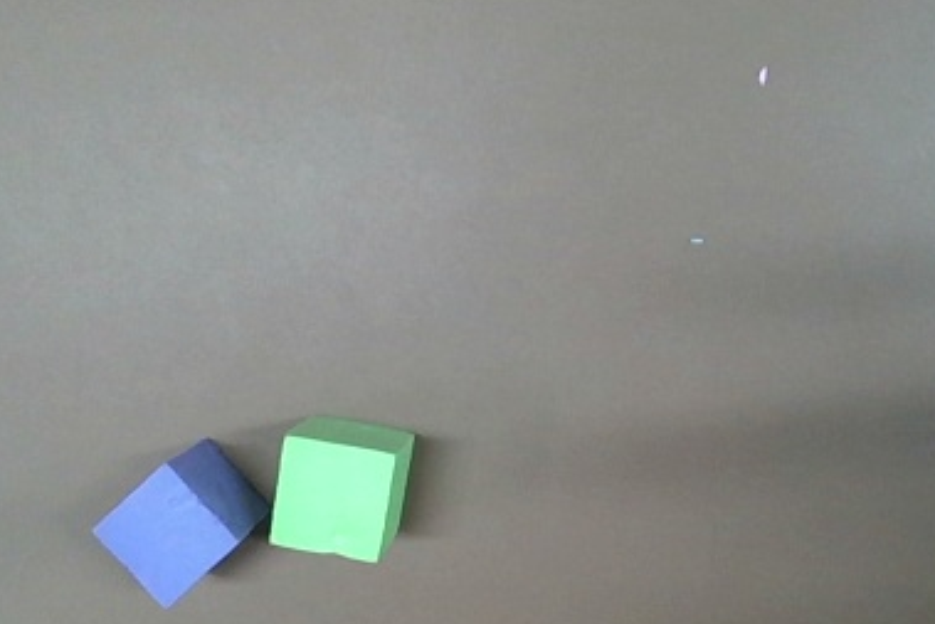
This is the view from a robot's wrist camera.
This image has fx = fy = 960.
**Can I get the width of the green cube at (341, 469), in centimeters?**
roughly 6.6 centimeters

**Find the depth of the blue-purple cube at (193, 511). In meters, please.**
roughly 0.510 meters

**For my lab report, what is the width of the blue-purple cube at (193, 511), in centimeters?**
roughly 7.9 centimeters

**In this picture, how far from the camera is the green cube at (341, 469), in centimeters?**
roughly 49.8 centimeters

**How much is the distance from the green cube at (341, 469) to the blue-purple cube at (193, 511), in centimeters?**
roughly 8.5 centimeters

